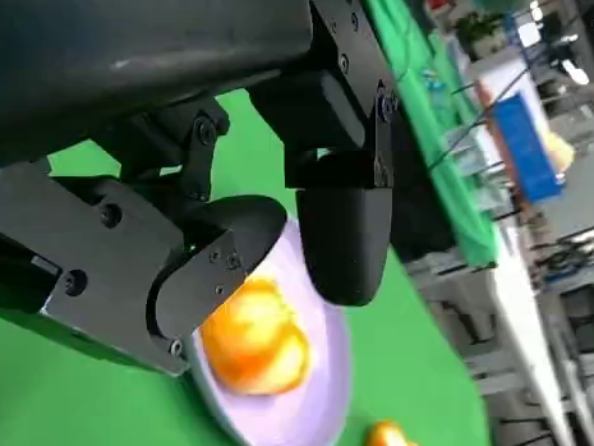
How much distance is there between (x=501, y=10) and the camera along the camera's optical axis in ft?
4.653

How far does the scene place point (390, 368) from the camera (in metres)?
0.574

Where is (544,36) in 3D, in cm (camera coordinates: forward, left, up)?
(454.9, -235.5, 177.9)

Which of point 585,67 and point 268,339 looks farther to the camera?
point 585,67

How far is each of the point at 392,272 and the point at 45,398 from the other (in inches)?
20.71

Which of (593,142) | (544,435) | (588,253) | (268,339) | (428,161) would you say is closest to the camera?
(268,339)

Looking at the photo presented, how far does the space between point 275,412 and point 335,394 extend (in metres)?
0.063

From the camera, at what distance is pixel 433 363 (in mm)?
711

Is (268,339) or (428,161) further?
(428,161)

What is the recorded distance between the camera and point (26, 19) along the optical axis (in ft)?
0.174

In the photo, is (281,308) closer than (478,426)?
Yes

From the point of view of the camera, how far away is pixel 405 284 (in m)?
0.728

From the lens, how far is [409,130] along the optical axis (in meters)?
0.915

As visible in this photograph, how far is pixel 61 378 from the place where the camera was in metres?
0.241

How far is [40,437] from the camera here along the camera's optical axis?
8.80 inches

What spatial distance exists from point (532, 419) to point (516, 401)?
14.8cm

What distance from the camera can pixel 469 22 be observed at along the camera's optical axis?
13.186ft

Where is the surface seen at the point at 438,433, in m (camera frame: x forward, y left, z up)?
(0.629, -0.176, -0.262)

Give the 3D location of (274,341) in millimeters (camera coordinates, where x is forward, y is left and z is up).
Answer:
(316, 14, -73)

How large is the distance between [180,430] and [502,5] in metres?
1.492

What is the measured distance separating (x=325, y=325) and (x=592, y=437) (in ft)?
9.555

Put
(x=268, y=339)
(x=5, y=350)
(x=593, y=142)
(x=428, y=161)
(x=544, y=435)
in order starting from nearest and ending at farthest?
(x=5, y=350) → (x=268, y=339) → (x=428, y=161) → (x=593, y=142) → (x=544, y=435)

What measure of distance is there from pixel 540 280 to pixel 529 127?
11.486ft
